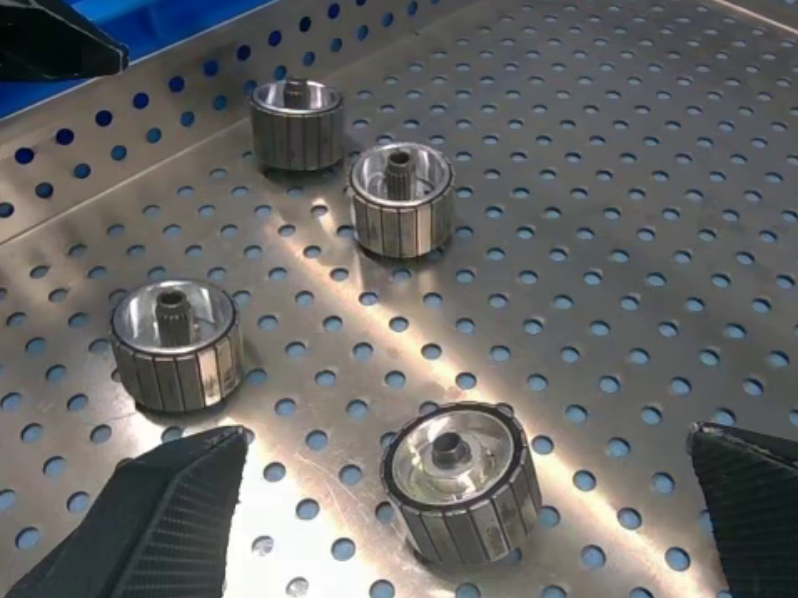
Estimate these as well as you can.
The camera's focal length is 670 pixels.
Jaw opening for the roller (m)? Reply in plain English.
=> Just about 0.036 metres.
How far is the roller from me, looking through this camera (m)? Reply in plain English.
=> 0.165 metres.
